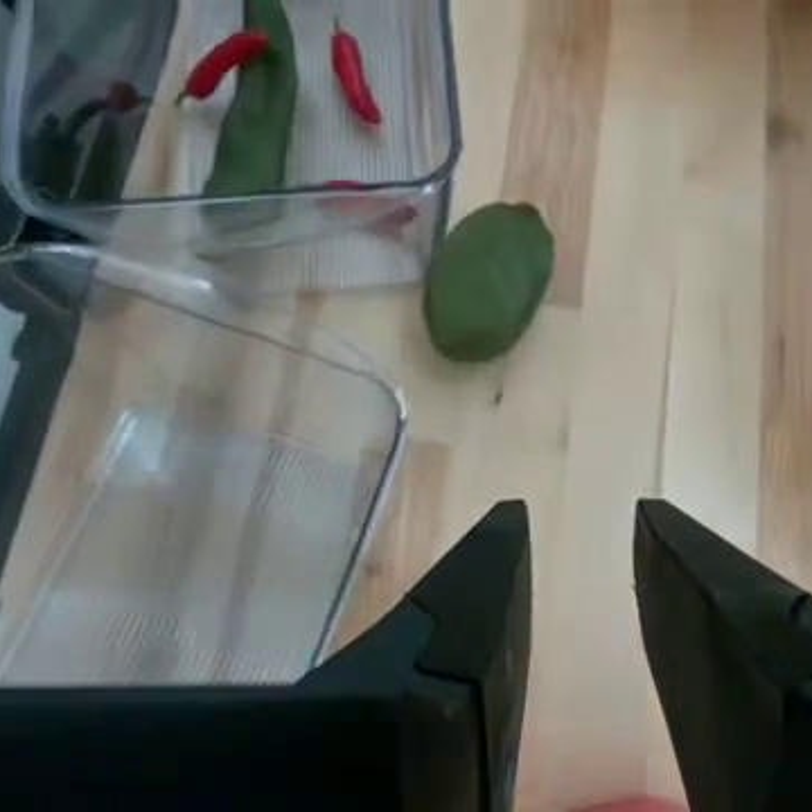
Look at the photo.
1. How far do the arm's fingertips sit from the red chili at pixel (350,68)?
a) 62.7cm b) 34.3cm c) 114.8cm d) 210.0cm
b)
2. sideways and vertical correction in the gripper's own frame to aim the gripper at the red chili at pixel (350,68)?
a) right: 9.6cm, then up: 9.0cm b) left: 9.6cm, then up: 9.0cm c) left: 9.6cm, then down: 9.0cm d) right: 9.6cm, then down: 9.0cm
b)
